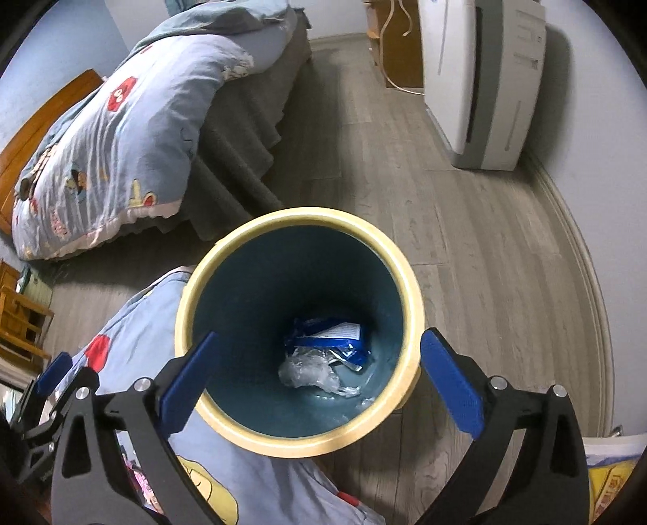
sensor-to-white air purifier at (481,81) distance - 36.1 centimeters
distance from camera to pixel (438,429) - 33.9 centimeters
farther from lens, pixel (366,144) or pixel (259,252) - pixel (366,144)
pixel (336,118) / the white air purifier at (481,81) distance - 60.2 centimeters
